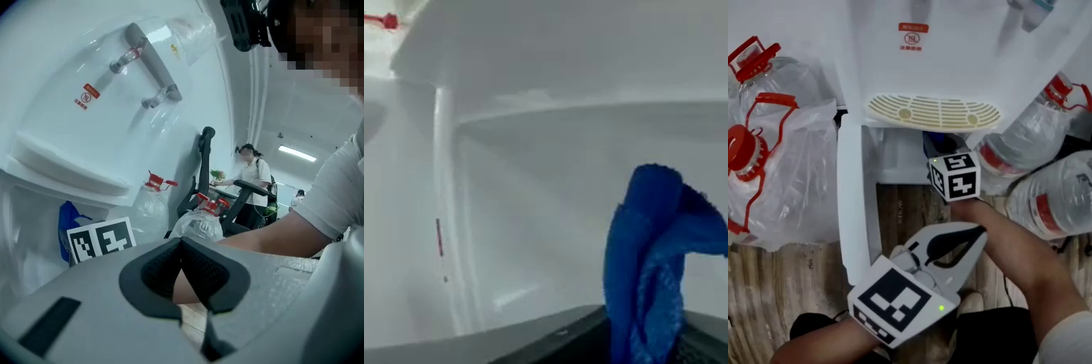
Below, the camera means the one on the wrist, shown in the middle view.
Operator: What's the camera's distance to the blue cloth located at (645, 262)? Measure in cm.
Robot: Seen from the camera, the blue cloth located at (645, 262) lies at a depth of 8.1 centimeters.
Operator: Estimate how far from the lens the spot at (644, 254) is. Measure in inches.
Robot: In this image, the depth of the spot at (644, 254) is roughly 3.3 inches.
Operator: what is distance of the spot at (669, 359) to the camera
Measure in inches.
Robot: In camera coordinates, the spot at (669, 359) has a depth of 2.7 inches.
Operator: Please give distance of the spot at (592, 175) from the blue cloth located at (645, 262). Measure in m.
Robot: The actual distance between the spot at (592, 175) and the blue cloth located at (645, 262) is close to 0.168 meters.
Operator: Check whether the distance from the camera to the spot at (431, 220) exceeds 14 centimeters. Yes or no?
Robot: Yes.
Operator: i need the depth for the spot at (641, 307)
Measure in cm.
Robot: The estimated depth of the spot at (641, 307) from the camera is 7.7 centimeters.
